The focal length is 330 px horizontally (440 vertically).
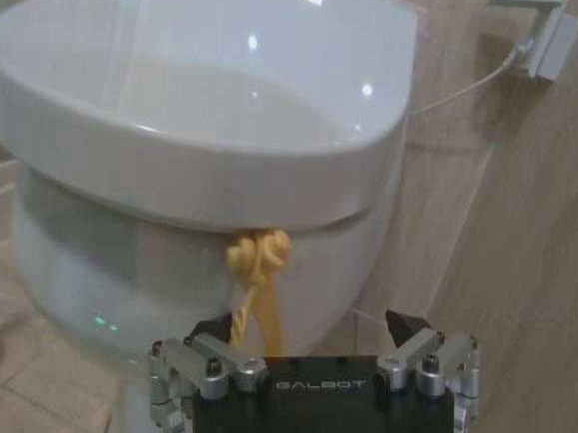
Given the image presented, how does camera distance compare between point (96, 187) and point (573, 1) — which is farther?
point (573, 1)

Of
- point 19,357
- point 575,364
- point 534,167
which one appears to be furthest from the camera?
point 534,167

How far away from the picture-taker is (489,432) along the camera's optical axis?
55.8 cm

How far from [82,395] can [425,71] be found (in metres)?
0.815

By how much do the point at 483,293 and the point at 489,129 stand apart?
0.274 metres

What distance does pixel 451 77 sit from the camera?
72.4cm

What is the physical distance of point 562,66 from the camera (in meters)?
0.596

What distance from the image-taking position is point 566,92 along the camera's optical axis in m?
0.593

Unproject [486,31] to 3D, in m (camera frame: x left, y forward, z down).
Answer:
(-0.432, 0.691, -0.303)

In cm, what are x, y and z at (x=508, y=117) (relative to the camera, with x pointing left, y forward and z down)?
(-48.5, 69.5, -16.4)

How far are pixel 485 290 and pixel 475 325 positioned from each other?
6.2 centimetres

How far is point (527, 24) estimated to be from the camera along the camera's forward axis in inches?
25.75

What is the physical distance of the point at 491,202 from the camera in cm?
72.0

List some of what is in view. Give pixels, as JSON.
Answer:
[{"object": "toilet bowl", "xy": [176, 268]}, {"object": "yellow pull cord", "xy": [260, 261]}]

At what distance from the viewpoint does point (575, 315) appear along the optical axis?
1.454 feet

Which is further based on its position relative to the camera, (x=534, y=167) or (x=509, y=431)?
(x=534, y=167)

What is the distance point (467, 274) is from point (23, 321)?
90.6 centimetres

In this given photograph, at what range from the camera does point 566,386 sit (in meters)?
0.427
